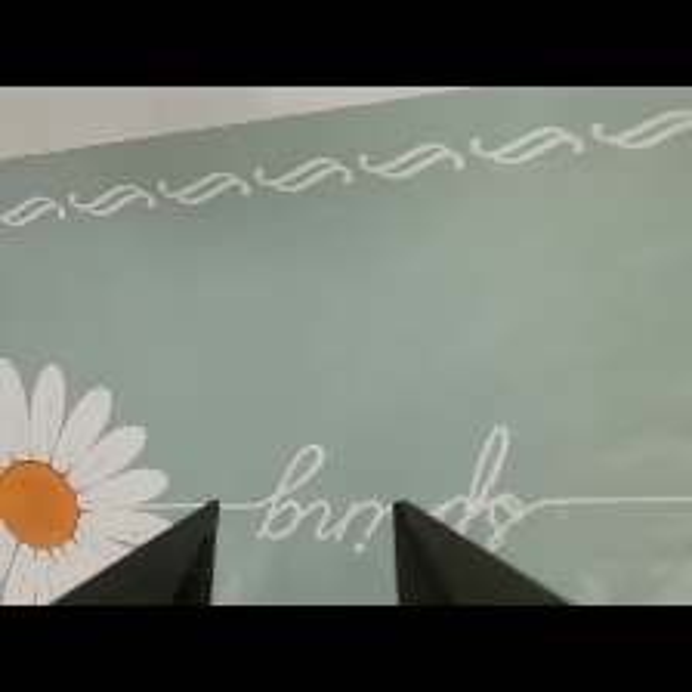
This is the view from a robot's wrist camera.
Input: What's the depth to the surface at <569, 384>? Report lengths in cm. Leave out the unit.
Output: 24.1
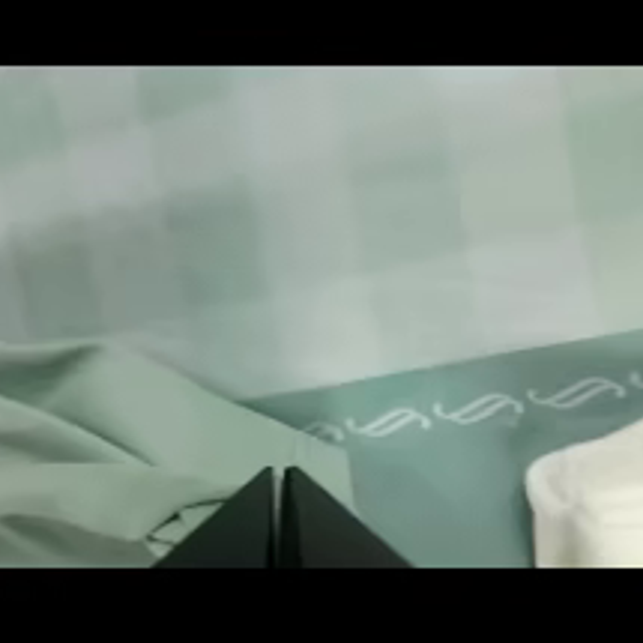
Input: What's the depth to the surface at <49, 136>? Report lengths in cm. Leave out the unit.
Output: 31.7
